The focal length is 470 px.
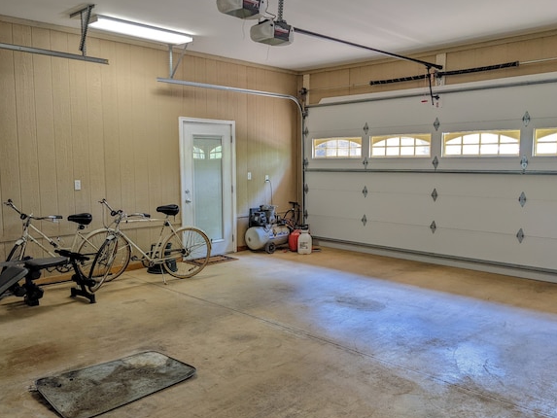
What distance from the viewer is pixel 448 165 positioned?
21.2 feet

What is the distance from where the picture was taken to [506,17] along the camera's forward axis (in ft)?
16.7

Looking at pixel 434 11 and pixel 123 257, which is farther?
pixel 123 257

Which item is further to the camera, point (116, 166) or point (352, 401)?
point (116, 166)

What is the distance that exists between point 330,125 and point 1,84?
4743 mm

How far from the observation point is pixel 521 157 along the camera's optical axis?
5.78 meters

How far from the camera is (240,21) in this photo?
17.0 feet

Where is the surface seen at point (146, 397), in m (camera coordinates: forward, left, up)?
(2.88, 0.81, -1.16)

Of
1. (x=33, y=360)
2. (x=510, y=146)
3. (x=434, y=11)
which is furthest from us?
(x=510, y=146)

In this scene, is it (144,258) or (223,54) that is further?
(223,54)

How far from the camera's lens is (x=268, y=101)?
7.85 metres

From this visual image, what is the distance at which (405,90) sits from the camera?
6.84 metres

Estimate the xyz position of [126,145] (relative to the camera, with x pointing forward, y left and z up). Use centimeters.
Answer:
(602, 194, 82)

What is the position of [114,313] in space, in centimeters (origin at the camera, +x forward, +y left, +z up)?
(447, 157, -100)

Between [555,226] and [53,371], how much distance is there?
17.9ft

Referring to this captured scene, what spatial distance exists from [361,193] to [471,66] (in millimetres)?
2384

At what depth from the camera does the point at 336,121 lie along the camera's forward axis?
7.71m

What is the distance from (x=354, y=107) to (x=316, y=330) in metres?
4.40

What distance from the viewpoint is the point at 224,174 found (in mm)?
7189

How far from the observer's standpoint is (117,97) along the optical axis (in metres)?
5.89

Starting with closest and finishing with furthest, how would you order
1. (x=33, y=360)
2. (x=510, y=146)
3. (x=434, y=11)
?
(x=33, y=360)
(x=434, y=11)
(x=510, y=146)

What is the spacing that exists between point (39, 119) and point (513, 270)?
5.98 m

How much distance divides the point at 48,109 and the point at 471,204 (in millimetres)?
5361
